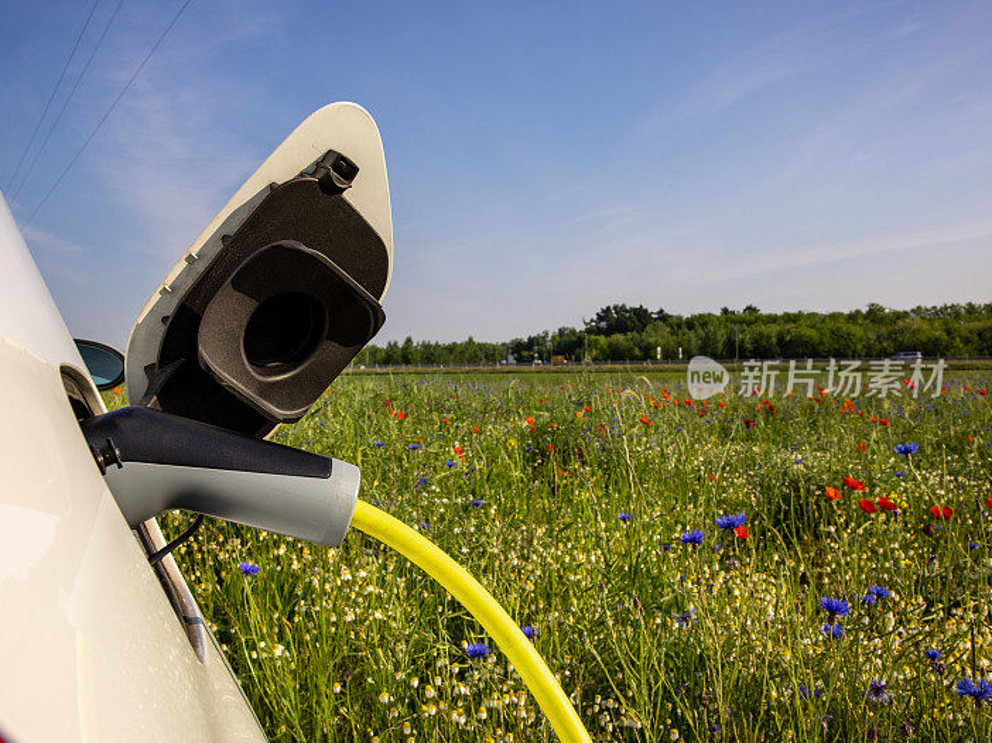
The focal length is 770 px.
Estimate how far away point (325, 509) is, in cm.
51.1
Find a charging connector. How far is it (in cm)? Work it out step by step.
Location: (221, 475)
Edge pixels: (88, 444), (351, 506)
Size in pixels = √((351 - 88)² + (506 - 444)²) = 270 px
True size ≈ 17.0 cm
Distance from the camera = focal length · true size / size in pixels = 770 · 17.0 / 270 = 48.5 cm
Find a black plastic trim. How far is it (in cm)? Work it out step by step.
Location: (192, 447)
Edge pixels: (82, 430), (331, 466)
Size in pixels = √((331 - 82)² + (466 - 430)²) = 252 px
True size ≈ 15.5 cm
Distance from the camera = focal length · true size / size in pixels = 770 · 15.5 / 252 = 47.4 cm
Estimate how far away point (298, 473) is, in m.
0.50
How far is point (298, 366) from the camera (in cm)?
57.5
